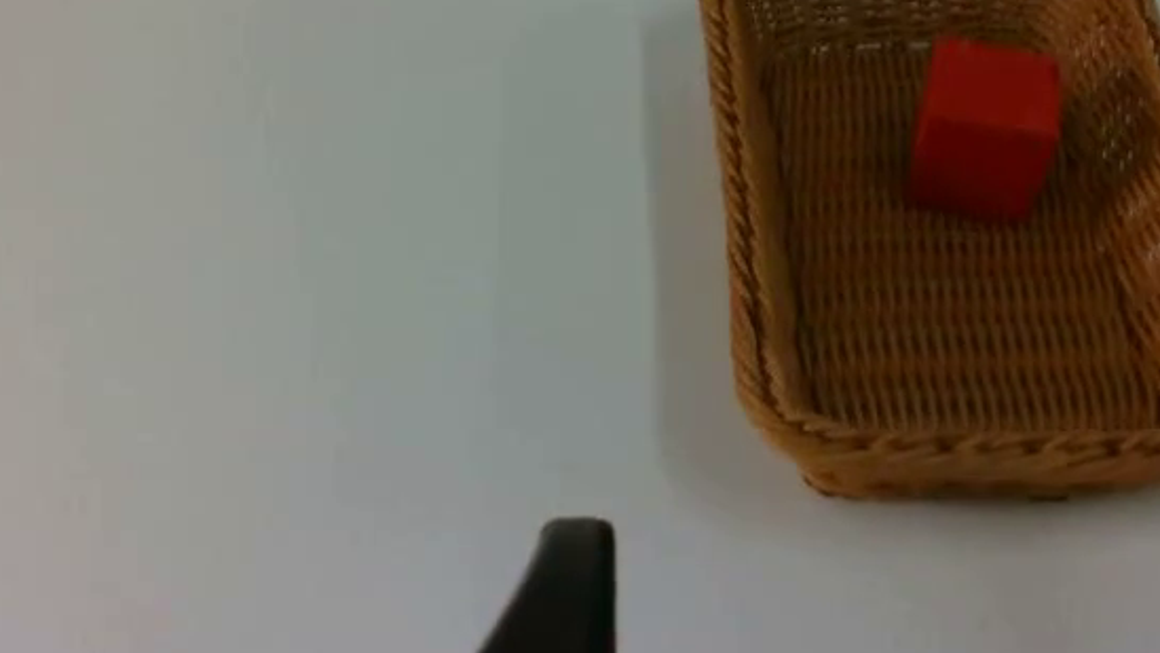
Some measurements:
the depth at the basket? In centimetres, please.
45.4cm
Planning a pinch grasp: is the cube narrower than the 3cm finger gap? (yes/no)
No
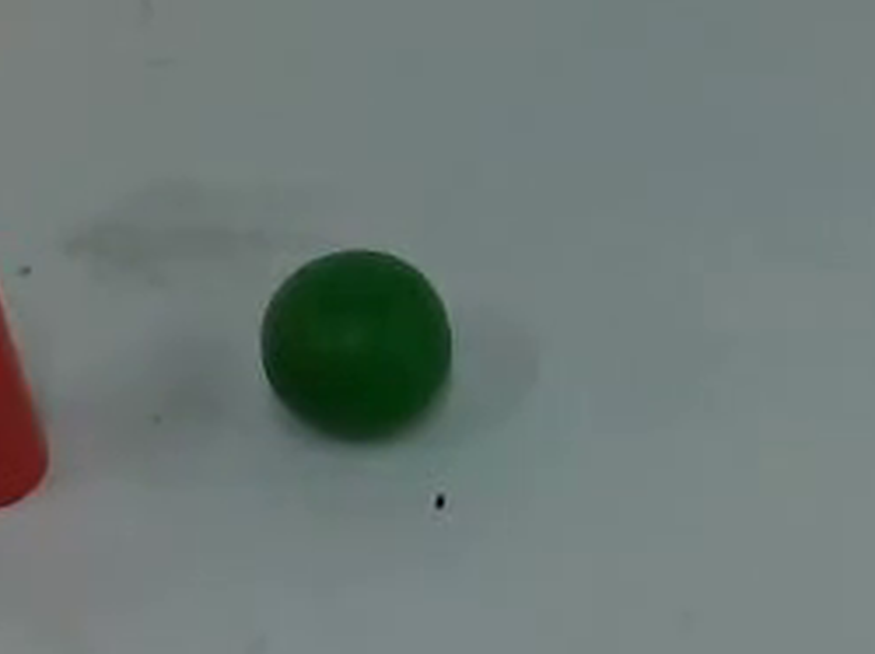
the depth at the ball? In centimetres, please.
48.7cm
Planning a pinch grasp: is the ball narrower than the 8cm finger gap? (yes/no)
Yes
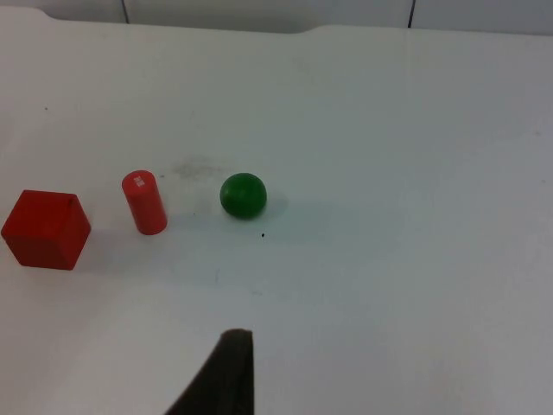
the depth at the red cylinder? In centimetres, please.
46.6cm
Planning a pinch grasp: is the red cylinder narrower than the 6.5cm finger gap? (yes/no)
Yes
